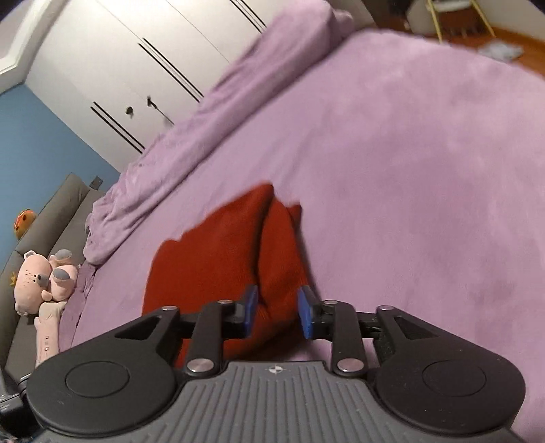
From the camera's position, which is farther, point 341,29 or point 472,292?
point 341,29

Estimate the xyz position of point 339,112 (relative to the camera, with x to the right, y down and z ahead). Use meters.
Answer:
(0.101, -0.188, 0.365)

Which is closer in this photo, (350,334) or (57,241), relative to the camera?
(350,334)

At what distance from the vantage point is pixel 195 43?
158.0cm

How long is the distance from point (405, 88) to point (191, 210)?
1.579 ft

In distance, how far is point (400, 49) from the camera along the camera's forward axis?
14.35 inches

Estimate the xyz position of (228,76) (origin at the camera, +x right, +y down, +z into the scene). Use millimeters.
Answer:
(-181, -595, 843)

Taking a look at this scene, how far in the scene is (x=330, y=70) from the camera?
1.690 ft

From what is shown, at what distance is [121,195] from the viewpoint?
100.2 cm

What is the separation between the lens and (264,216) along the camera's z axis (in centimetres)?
26.6

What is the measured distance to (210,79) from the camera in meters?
1.824

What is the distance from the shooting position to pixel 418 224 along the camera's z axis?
17.7cm

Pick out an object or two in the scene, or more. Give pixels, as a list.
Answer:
- pink plush toy (44, 279)
- rolled lilac duvet (211, 112)

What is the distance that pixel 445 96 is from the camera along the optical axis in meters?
0.227

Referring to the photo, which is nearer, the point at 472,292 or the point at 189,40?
the point at 472,292

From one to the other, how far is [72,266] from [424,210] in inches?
62.32

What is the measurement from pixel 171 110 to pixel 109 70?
0.785 metres

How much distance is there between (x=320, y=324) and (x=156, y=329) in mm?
59
